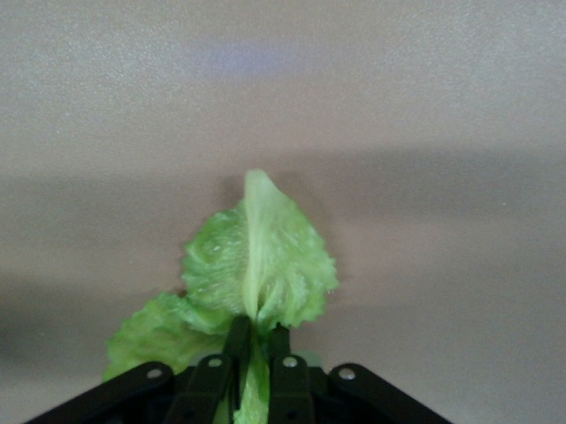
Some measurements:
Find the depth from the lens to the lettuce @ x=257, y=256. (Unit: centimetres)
approx. 13.9 cm
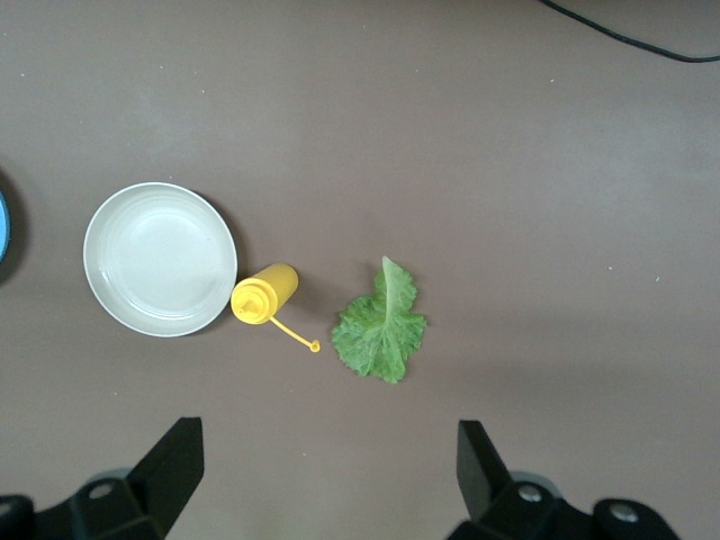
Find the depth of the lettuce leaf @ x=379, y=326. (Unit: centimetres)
approx. 56.0 cm
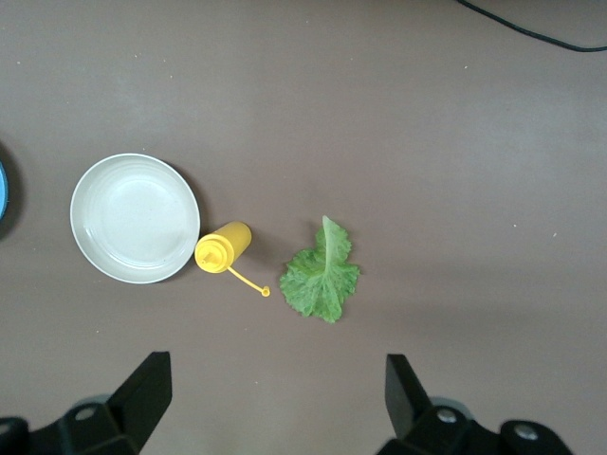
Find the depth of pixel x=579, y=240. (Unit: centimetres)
approx. 56.1 cm
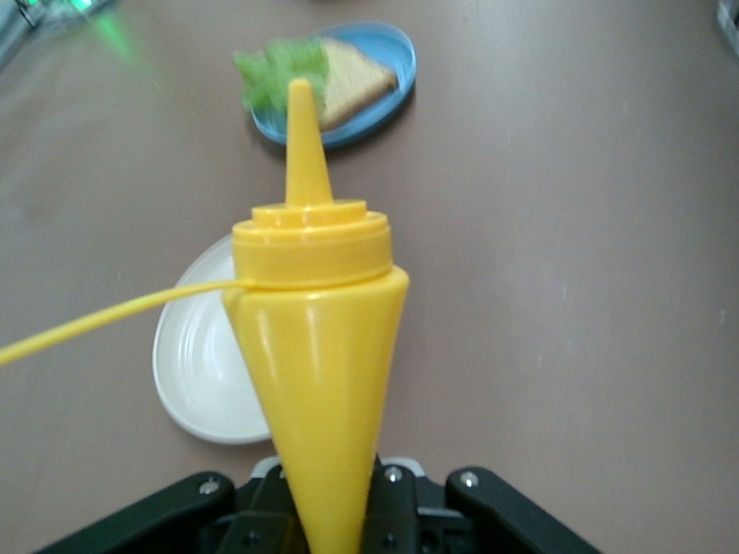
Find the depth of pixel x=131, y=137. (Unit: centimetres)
approx. 55.6 cm
